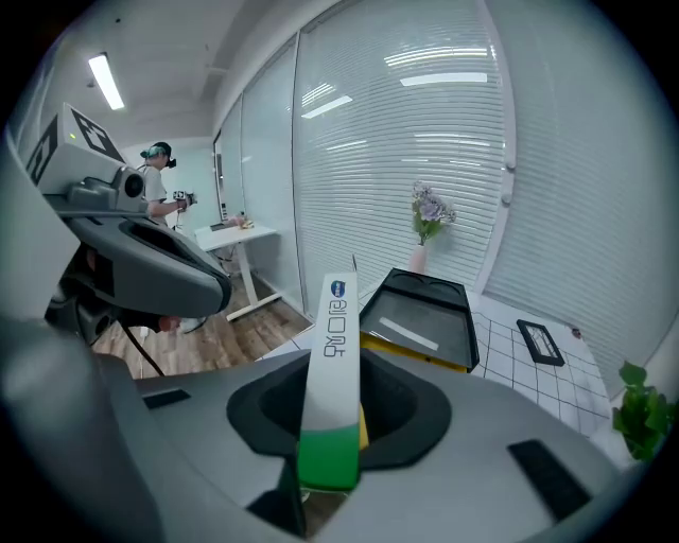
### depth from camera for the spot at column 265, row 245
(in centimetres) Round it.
158 centimetres.

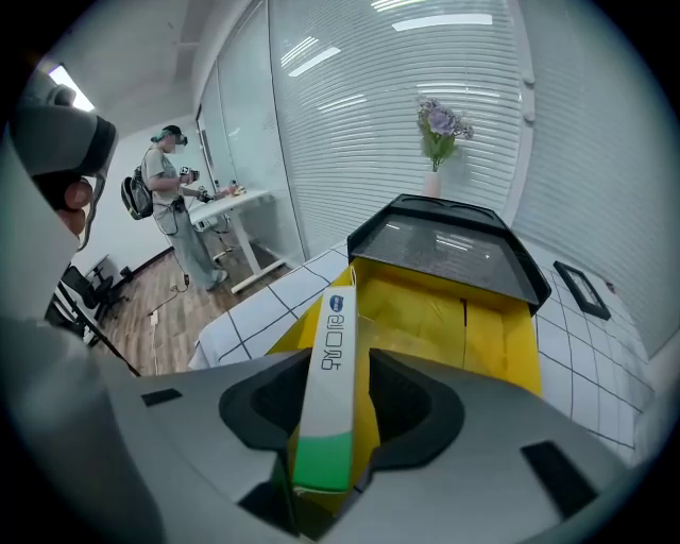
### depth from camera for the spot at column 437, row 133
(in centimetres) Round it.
27 centimetres.

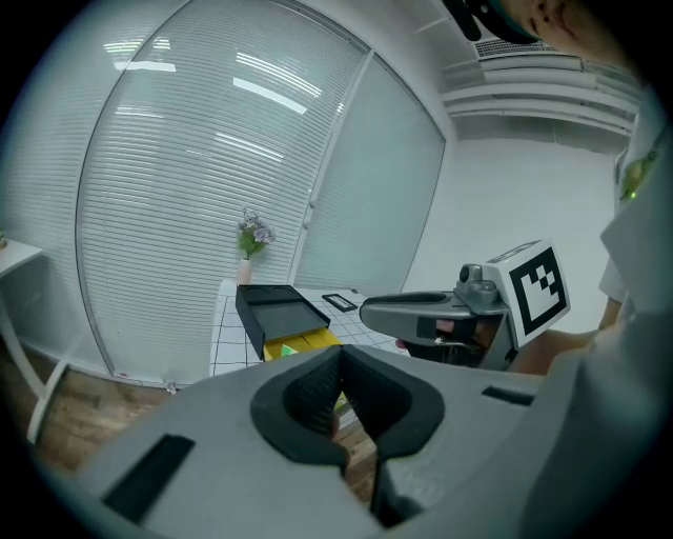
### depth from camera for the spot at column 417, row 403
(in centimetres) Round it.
4 centimetres.

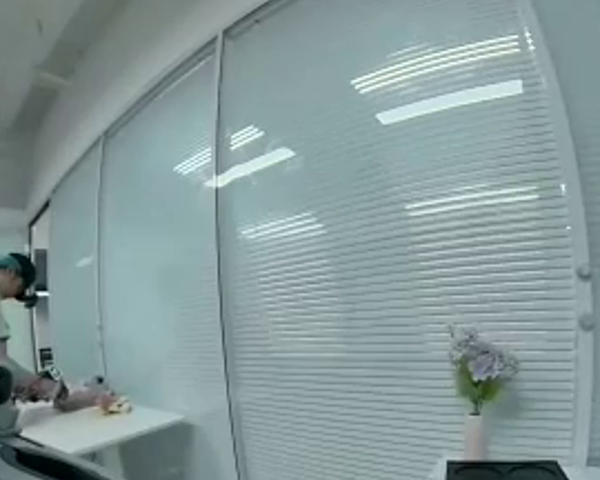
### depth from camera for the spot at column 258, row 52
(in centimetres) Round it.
136 centimetres.

